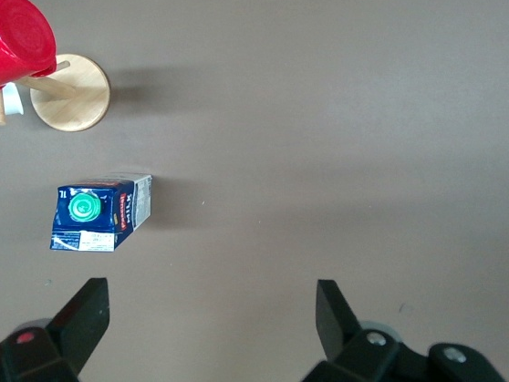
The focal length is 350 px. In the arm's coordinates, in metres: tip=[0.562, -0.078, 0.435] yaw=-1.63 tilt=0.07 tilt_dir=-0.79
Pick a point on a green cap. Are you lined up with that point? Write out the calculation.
Green cap: at (84, 208)
Going straight down, the gripper lands at: (216, 194)
Gap right in the picture ~ -0.149 m
Gap up in the picture ~ 0.011 m (measured parallel to the ground, though from here the point appears below the landing spot)
Picture right, in the arm's axes = (cos(yaw), sin(yaw)) = (cos(-1.63), sin(-1.63)) = (-0.059, -0.998)
Picture up, in the arm's axes = (-sin(yaw), cos(yaw)) = (0.998, -0.059)
Move = gap right * picture right + gap up * picture up = -0.149 * (-0.059, -0.998) + 0.011 * (0.998, -0.059) = (0.020, 0.148) m
New position = tip + move = (0.562, -0.078) + (0.020, 0.148) = (0.582, 0.070) m
Distance to move = sqrt(0.020**2 + 0.148**2) = 0.149 m
Lined up (within 0.02 m)? 0.149 >= 0.02, so no
